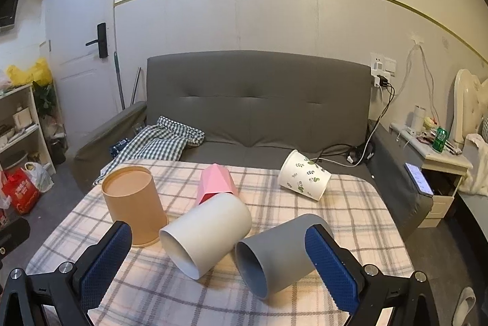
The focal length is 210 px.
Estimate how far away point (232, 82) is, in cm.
91.6
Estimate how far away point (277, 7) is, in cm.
76.9
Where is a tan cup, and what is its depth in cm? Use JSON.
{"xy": [135, 203], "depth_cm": 24.0}
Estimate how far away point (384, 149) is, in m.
0.663
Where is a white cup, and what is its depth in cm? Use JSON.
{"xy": [207, 233], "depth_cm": 21.2}
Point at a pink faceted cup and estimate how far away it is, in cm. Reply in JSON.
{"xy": [214, 182], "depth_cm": 29.7}
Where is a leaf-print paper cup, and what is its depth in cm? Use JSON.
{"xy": [304, 173], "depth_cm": 32.6}
